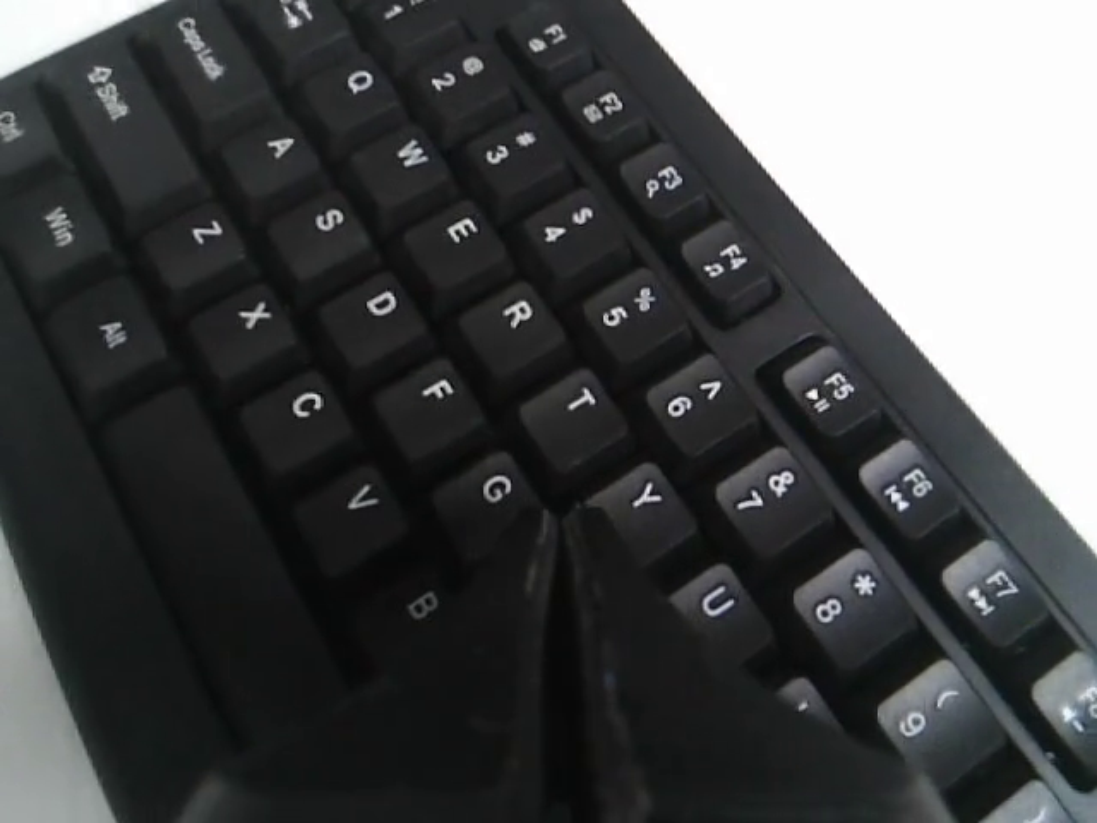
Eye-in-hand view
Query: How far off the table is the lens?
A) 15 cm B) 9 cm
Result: A
